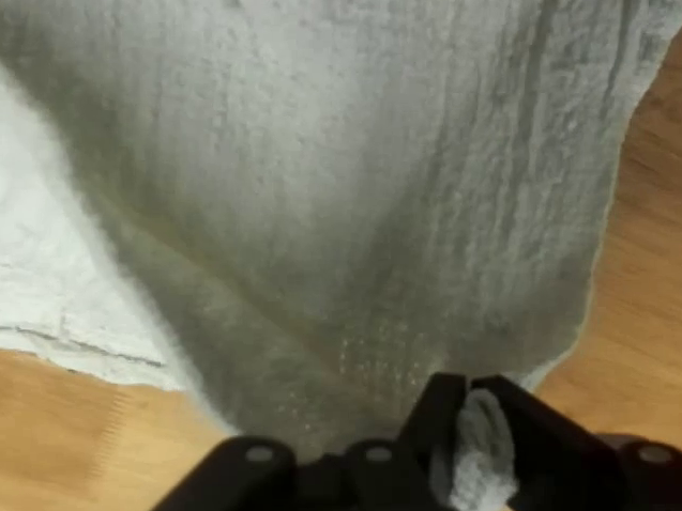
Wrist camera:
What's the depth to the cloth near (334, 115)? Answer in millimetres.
Approx. 174 mm.

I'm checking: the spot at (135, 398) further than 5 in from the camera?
Yes.

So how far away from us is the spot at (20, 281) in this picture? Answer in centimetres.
Approx. 22.2 cm.

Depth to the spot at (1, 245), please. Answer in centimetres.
Approx. 21.0 cm.

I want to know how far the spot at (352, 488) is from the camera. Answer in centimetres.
Approx. 11.2 cm.

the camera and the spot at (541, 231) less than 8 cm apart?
No.

